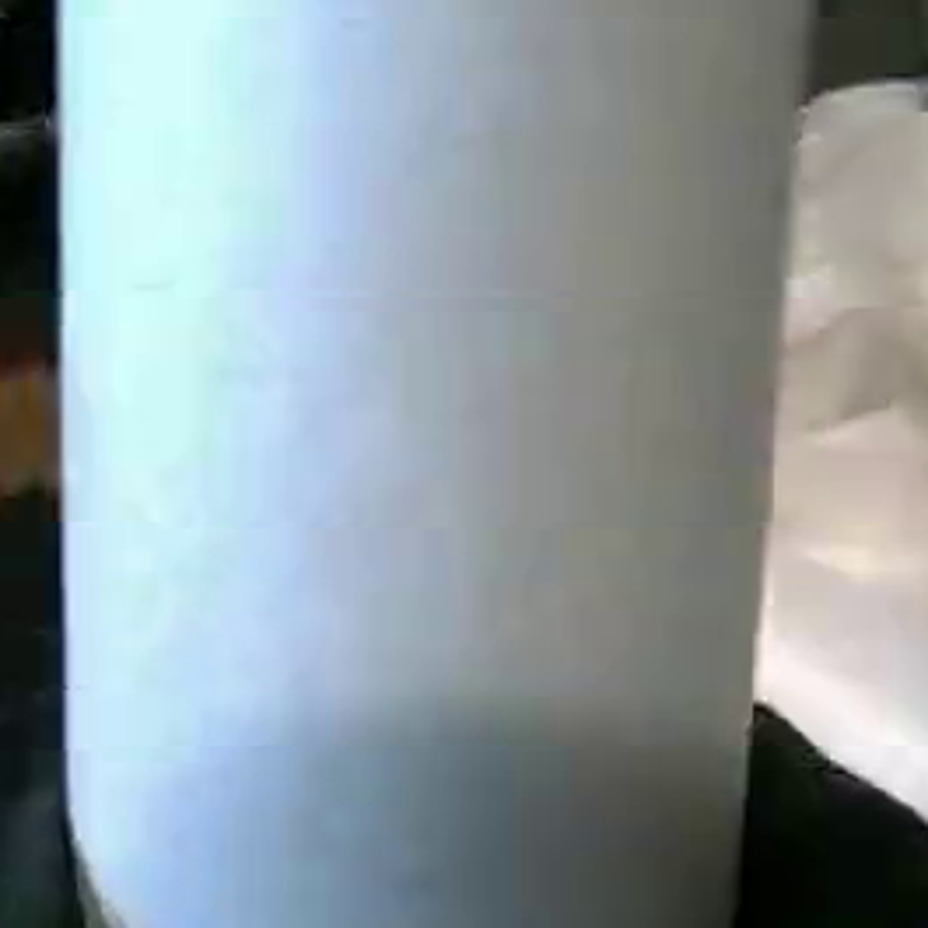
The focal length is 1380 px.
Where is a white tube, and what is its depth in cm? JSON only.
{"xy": [428, 82], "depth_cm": 6.0}
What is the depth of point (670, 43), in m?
0.062
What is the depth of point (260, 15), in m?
0.061
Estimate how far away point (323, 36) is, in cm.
6.1
